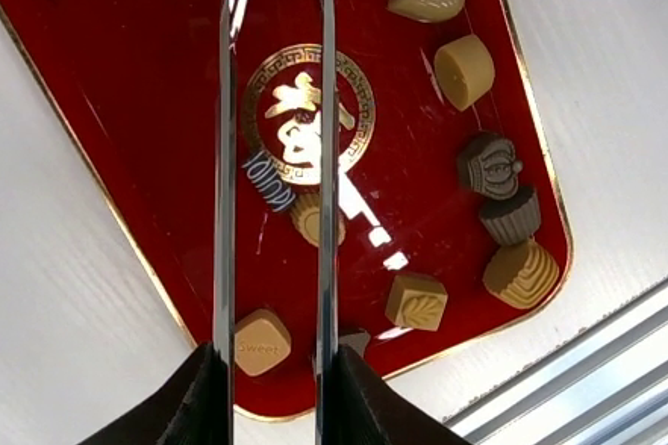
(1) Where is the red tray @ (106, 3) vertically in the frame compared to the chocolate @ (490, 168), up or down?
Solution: up
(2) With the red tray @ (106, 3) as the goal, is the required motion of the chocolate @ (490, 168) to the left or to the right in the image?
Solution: left
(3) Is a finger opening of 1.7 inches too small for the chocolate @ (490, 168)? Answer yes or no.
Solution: no
